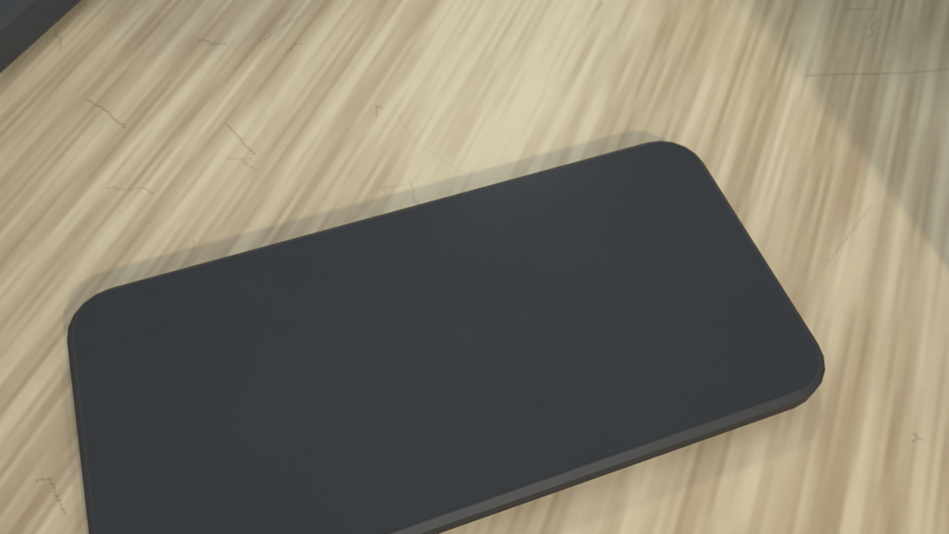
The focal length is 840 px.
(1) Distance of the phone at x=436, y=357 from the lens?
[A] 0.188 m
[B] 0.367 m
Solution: A
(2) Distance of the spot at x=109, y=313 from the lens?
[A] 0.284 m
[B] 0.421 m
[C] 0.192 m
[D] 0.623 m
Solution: C
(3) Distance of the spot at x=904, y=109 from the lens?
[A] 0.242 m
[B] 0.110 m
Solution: A
